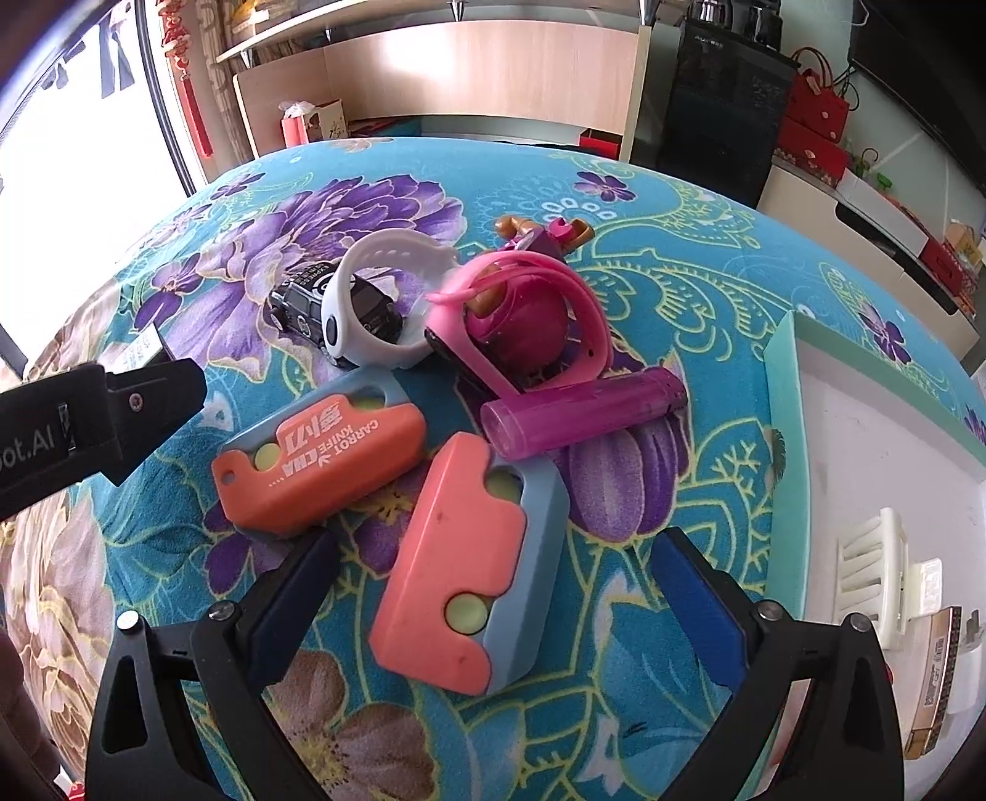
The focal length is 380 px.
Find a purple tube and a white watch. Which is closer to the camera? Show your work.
Purple tube: pixel (529, 424), depth: about 10.5 cm
White watch: pixel (412, 251), depth: about 13.0 cm
Comparison: 10.5 < 13.0
Answer: purple tube
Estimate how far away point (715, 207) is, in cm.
21.3
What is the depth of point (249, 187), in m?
0.266
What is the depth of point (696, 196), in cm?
21.9
